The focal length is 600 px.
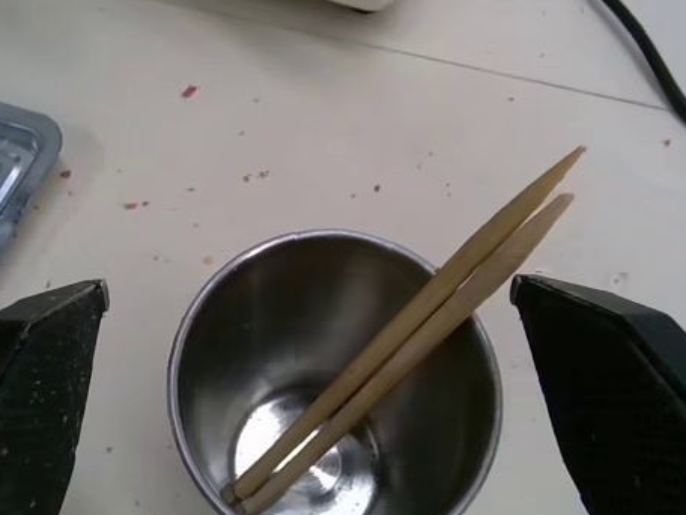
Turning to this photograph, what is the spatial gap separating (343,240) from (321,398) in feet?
0.131

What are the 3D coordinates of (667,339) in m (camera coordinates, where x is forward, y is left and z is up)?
(0.075, -0.039, -0.010)

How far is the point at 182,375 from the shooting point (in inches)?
4.74

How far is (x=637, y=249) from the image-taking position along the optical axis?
23.5cm

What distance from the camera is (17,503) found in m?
0.064

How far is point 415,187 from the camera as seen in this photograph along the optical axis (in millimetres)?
242

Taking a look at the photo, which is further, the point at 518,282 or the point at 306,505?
the point at 306,505

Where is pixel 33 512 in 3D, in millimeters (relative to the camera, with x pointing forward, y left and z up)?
(68, 37, -31)

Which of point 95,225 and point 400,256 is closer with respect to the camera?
point 400,256

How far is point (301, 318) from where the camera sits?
0.158 meters

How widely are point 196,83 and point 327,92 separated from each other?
0.059m

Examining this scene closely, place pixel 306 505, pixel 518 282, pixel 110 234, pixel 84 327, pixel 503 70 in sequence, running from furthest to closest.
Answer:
pixel 503 70, pixel 110 234, pixel 306 505, pixel 518 282, pixel 84 327

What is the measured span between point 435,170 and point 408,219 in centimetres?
2.8

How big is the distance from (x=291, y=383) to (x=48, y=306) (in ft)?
0.352

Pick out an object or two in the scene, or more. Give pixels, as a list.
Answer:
- cup [267, 326]

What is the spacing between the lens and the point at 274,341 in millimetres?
161

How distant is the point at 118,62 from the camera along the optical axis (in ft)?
0.853

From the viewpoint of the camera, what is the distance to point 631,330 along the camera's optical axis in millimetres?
76
